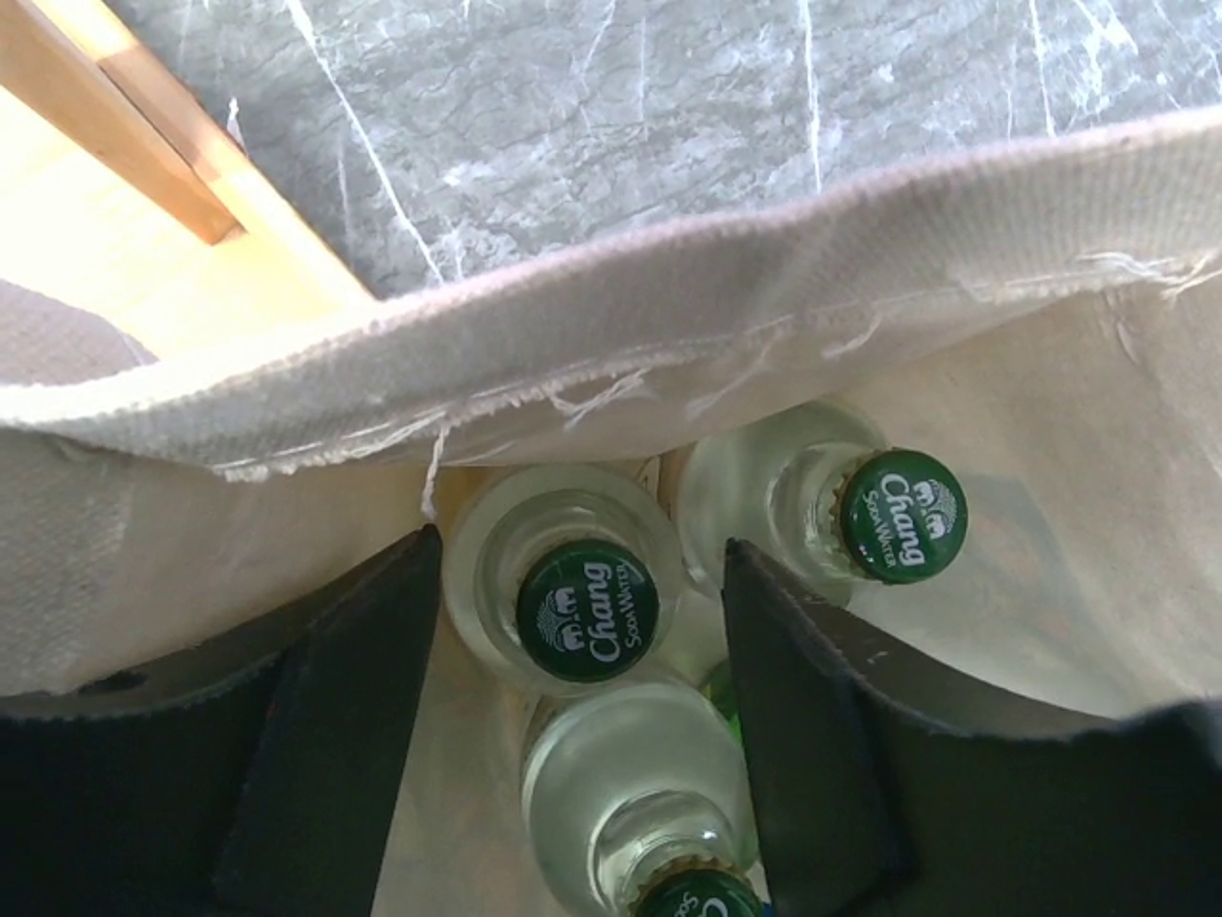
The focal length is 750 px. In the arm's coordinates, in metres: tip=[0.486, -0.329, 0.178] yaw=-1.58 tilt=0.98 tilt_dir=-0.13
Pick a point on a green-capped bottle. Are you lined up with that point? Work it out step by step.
Green-capped bottle: at (587, 612)
Going straight down, the gripper lands at: (578, 552)
Offset right in the image ≈ 0.000 m
Offset up in the image ≈ -0.010 m
Image right, in the arm's axes = (cos(yaw), sin(yaw)) = (cos(-1.58), sin(-1.58)) = (-0.009, -1.000)
Image up, in the arm's axes = (-sin(yaw), cos(yaw)) = (1.000, -0.009)
Move = offset right * image right + offset up * image up = 0.000 * (-0.009, -1.000) + (-0.010) * (1.000, -0.009) = (-0.010, 0.000) m
Goal = tip + move = (0.486, -0.329) + (-0.010, 0.000) = (0.476, -0.329) m
Distance to move = sqrt((-0.010)^2 + 0.000^2) = 0.010 m
Lined up (within 0.02 m)? 0.010 < 0.02, so yes
